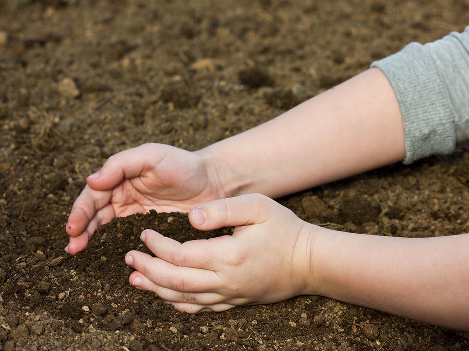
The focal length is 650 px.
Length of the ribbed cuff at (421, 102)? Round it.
3 inches end to end.

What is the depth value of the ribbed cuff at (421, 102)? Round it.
Its depth is about 18 inches.

